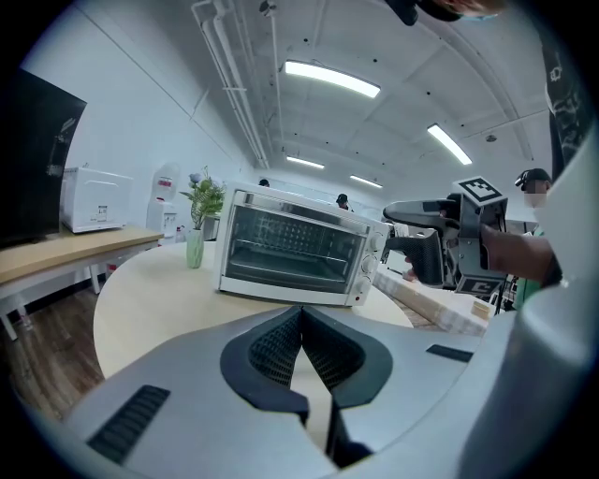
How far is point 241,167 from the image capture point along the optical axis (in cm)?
413.0

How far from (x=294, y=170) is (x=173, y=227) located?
198.78 inches

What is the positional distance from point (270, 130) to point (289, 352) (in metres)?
5.834

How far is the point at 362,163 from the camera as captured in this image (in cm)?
530.9

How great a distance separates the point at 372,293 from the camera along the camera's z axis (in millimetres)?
580

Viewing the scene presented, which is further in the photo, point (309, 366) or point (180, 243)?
point (180, 243)

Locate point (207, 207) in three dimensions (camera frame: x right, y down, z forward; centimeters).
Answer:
(-30.8, -10.0, 40.7)

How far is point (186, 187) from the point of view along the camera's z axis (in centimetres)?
201.8

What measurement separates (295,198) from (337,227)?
0.407 ft

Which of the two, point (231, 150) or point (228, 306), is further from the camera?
point (231, 150)

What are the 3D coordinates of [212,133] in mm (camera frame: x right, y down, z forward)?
(-1816, -2143, 2219)

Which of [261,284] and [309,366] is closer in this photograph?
[309,366]

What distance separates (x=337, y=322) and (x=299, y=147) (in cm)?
633.3

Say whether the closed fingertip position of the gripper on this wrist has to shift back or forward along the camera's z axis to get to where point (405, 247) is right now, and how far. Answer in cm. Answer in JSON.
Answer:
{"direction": "forward", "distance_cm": 10.0}

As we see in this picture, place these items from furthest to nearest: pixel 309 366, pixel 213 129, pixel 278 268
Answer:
pixel 213 129, pixel 278 268, pixel 309 366

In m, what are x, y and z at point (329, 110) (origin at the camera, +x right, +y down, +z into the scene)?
(0.765, -3.452, 3.034)

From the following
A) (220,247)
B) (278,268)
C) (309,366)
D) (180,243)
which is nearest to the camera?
(309,366)

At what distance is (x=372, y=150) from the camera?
4320mm

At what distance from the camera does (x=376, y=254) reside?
371 mm

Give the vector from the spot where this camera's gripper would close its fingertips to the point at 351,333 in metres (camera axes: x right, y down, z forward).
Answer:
(0.019, -0.002, -0.045)

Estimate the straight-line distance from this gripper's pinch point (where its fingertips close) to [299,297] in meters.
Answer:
0.273

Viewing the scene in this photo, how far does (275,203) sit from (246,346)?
280 mm

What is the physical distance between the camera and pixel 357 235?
0.354 metres

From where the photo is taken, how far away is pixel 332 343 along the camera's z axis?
7.1 centimetres

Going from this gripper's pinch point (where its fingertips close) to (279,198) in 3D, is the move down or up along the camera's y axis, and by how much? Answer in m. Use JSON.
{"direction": "up", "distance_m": 0.139}

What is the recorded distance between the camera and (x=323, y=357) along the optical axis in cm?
7.7

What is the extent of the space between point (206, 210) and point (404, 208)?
1.708ft
